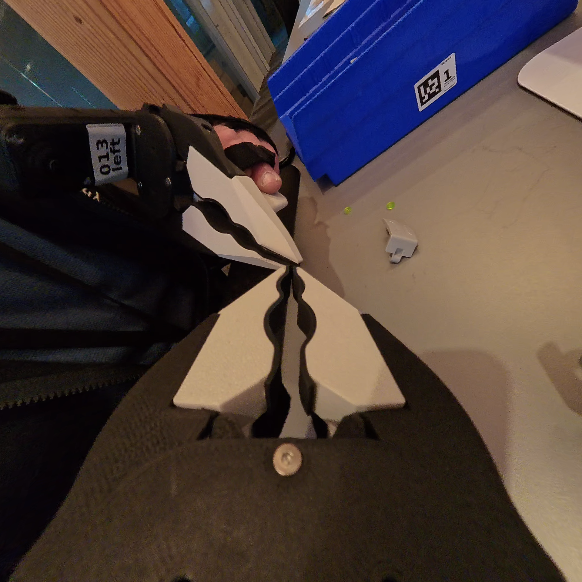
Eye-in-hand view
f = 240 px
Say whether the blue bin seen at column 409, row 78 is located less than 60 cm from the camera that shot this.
yes
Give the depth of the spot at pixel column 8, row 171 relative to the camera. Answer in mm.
It's roughly 128 mm from the lens.
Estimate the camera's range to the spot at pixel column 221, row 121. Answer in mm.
Its depth is about 198 mm.
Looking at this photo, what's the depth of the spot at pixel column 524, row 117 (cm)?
It's roughly 21.2 cm from the lens.
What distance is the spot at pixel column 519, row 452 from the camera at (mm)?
The depth is 125 mm.
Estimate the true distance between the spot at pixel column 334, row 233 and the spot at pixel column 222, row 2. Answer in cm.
It's about 541.6 cm.
